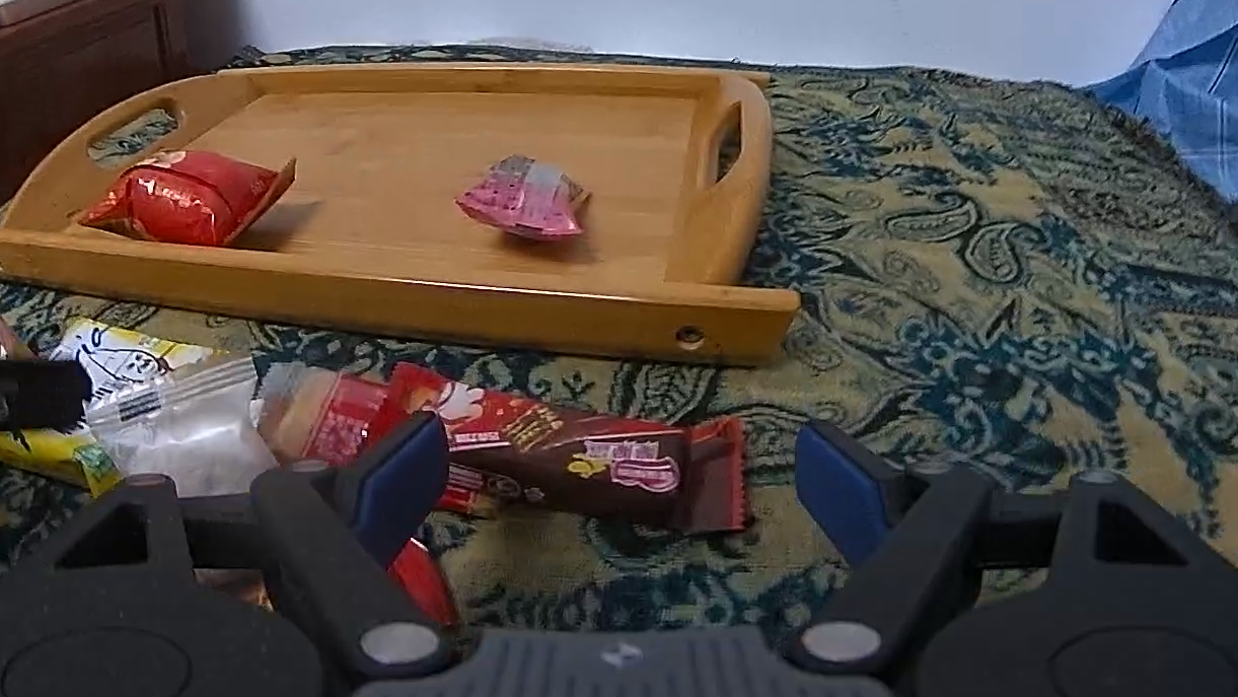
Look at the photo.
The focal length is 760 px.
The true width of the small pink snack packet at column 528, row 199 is 4 centimeters.
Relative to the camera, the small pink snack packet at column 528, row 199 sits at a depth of 27 centimeters.
